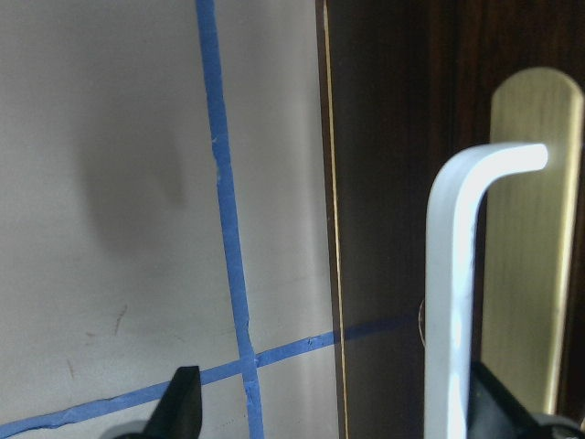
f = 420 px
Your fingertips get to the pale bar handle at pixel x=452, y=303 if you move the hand 1.3 inches right, 1.5 inches up and 1.4 inches back.
